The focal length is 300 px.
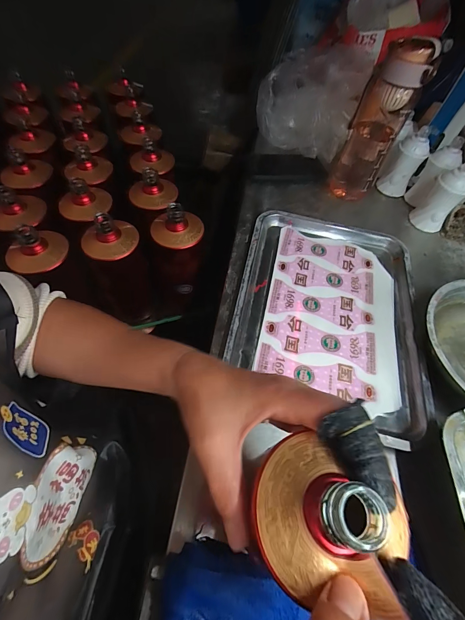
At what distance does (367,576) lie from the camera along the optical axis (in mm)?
134

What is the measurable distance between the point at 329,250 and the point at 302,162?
24.8 centimetres

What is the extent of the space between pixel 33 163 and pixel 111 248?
272mm

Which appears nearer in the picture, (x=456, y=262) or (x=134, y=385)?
(x=134, y=385)

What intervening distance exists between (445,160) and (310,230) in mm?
273

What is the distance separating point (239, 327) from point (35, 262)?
11.42 inches

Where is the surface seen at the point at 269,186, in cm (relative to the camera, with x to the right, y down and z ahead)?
(7.0, -23.6, 56.7)

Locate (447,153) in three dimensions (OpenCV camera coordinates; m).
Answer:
(0.379, -0.277, 0.524)

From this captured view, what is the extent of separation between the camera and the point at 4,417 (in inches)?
7.96

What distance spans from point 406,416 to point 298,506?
27.2 centimetres

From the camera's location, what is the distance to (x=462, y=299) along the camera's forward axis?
1.417 feet

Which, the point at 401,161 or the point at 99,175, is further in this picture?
the point at 401,161

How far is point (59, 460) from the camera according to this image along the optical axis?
229 millimetres

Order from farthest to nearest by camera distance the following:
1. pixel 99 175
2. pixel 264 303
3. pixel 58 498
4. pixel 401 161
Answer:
1. pixel 401 161
2. pixel 99 175
3. pixel 264 303
4. pixel 58 498

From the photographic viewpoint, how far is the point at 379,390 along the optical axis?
375 mm

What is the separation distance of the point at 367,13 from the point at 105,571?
115.5 cm

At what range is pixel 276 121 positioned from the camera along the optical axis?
67.3cm

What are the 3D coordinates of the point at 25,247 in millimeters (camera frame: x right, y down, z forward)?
(-279, -84, 401)

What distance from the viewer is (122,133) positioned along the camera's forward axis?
61.7 centimetres

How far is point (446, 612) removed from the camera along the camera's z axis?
122mm

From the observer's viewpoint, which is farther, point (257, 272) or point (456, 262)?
point (456, 262)

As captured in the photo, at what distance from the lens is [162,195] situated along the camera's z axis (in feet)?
1.592

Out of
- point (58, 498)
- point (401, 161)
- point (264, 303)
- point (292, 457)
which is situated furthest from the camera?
point (401, 161)
